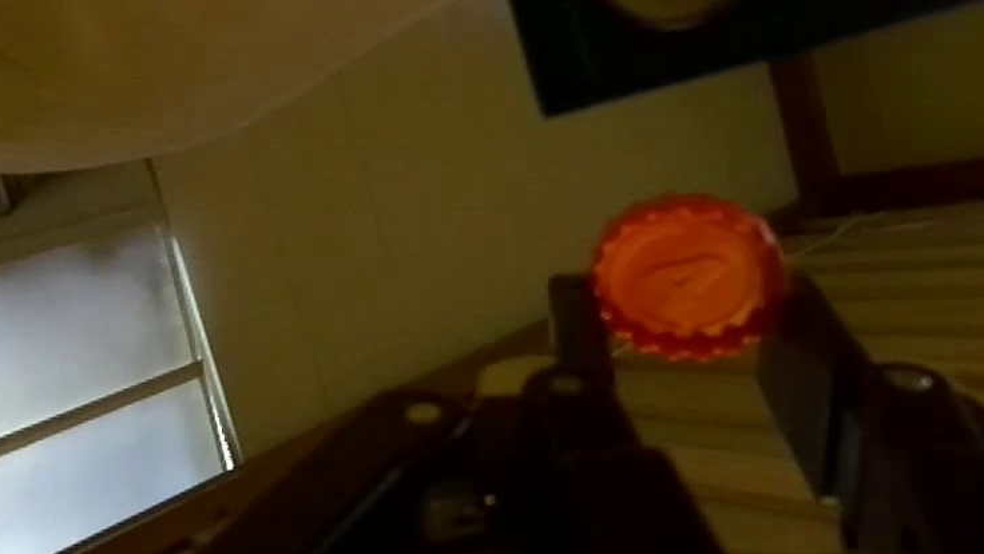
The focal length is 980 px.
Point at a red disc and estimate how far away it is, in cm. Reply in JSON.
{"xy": [686, 254], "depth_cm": 15.9}
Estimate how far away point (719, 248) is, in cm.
15.9
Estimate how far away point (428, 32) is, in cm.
155.3
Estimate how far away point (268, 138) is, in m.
1.384
